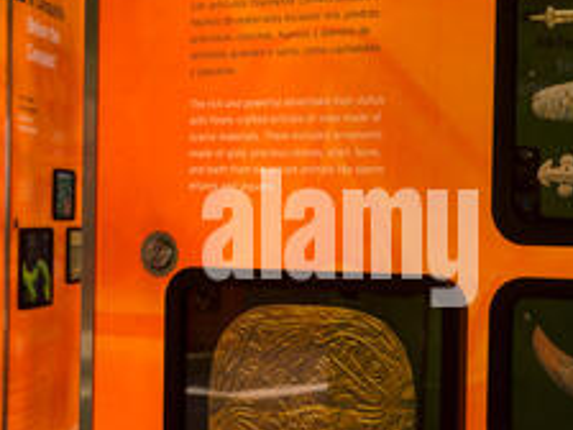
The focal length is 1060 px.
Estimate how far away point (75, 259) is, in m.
5.152
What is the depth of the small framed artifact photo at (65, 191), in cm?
503.9
